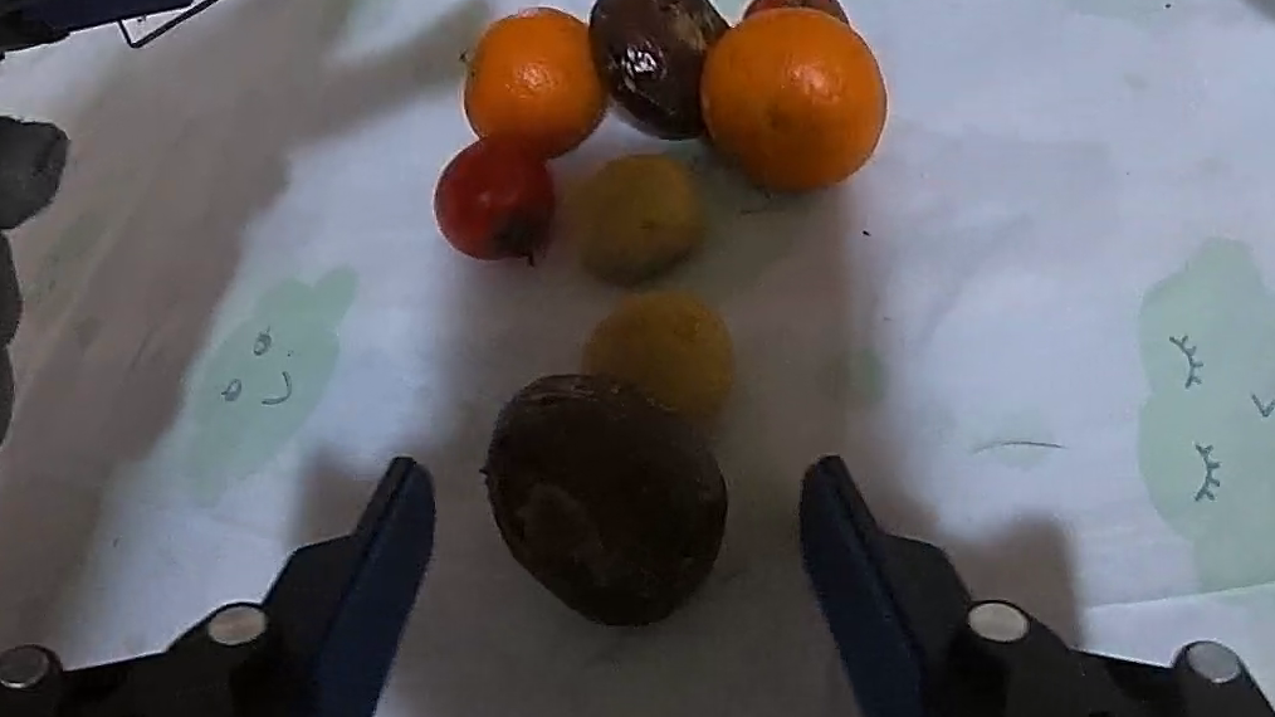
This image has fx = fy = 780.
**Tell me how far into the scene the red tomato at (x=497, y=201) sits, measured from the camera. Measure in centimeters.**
16.8

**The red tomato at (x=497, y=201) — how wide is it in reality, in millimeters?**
28

